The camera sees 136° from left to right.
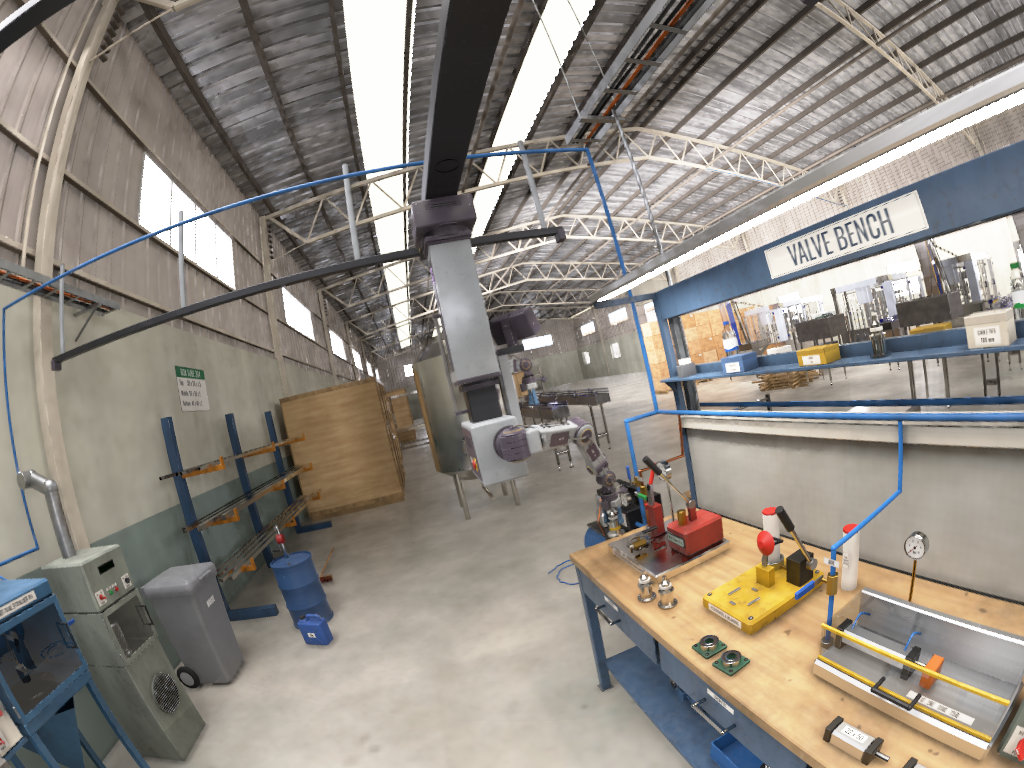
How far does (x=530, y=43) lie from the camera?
225.74 inches

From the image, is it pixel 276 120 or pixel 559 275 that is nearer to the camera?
pixel 276 120

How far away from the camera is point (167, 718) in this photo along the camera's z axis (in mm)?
1329

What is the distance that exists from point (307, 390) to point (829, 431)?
10944 millimetres

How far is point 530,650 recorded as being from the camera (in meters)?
2.374

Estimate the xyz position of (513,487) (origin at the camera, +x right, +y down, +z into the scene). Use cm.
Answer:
(2.0, 140.2, 571.3)

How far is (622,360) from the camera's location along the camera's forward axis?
3518.0cm

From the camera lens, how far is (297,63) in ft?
14.746

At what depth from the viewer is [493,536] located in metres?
4.711

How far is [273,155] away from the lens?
20.784ft

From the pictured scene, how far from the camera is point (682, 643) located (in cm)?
100.9

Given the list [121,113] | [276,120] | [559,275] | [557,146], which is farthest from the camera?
[559,275]

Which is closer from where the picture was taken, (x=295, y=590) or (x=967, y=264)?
(x=295, y=590)

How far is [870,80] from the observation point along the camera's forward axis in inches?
253.34

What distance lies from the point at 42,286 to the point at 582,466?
7.232 meters

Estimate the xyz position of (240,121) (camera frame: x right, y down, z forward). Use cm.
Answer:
(-438.0, -423.5, 505.4)

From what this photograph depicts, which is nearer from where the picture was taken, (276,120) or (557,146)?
(276,120)

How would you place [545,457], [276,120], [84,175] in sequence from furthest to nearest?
[545,457], [276,120], [84,175]

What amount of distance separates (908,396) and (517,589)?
678.4 cm

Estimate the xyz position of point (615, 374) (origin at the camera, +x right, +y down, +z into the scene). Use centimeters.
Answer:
(908.4, -83.4, 3700.0)

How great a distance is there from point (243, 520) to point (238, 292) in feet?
13.883

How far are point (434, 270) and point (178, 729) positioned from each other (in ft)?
9.591

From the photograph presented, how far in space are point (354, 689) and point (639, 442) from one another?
21.982ft
